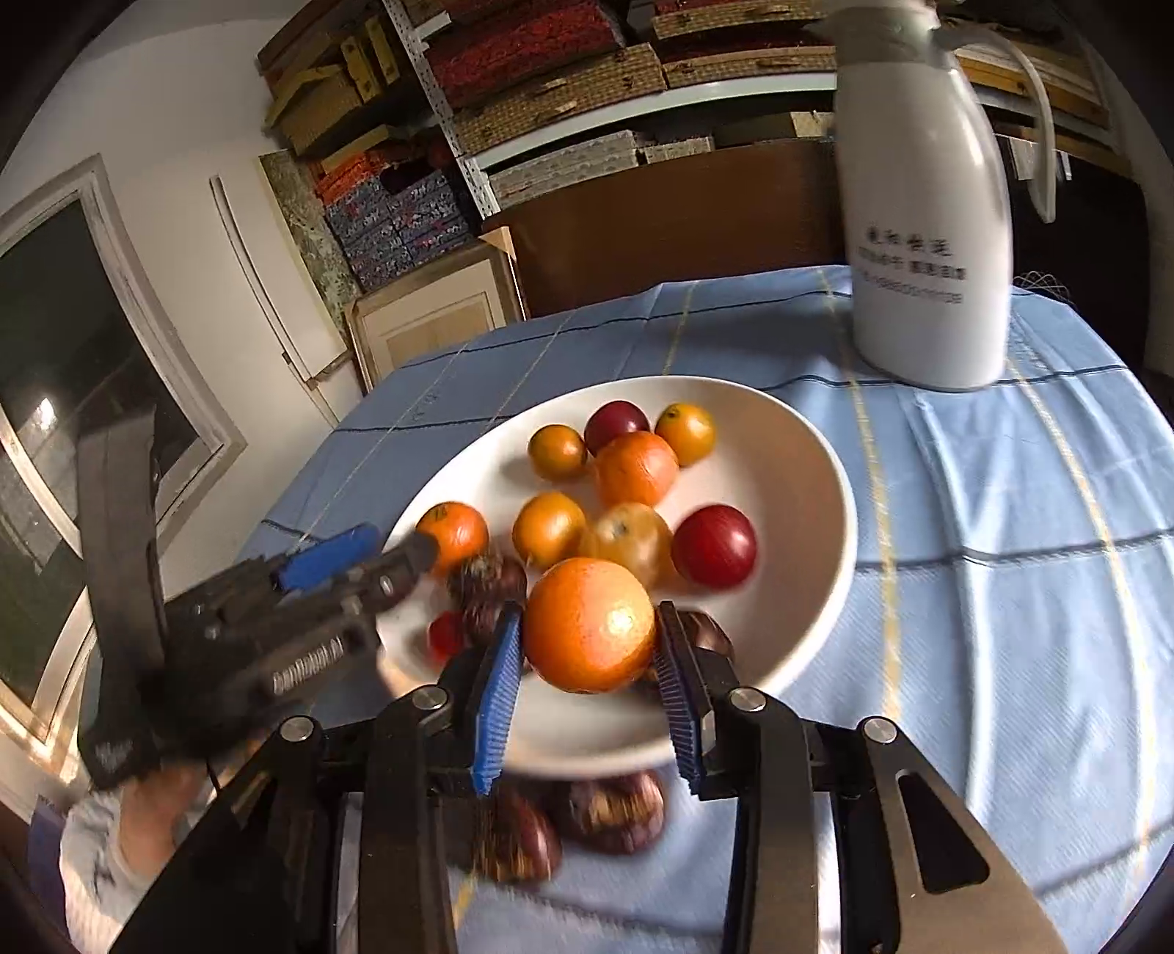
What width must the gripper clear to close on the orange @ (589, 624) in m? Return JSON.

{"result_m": 0.033}

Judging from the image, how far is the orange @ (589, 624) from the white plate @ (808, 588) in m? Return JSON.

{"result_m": 0.109}

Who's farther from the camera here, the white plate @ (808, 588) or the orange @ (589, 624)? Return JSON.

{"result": "white plate"}

